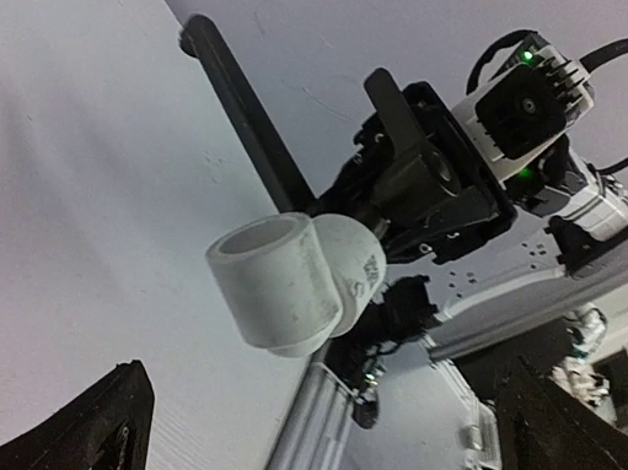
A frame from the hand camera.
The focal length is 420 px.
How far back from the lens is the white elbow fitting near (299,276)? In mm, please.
114 millimetres
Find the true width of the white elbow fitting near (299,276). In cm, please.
4 centimetres
